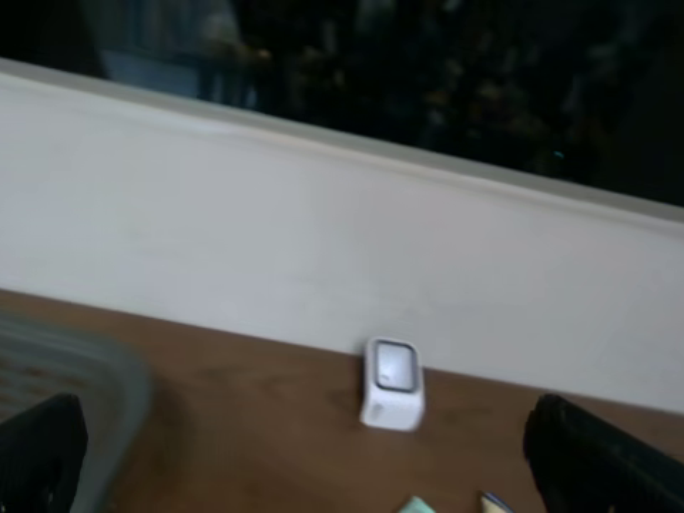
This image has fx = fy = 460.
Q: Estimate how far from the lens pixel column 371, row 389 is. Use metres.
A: Estimated at 0.698 m.
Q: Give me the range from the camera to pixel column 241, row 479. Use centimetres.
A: I'd estimate 59.4 cm.
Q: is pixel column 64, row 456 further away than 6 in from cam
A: no
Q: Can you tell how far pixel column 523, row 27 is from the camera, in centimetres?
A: 61.1 cm.
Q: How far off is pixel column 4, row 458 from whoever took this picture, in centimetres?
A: The camera is 7.1 cm from pixel column 4, row 458.
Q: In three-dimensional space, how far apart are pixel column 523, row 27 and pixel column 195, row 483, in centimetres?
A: Roughly 71.9 cm in a straight line.
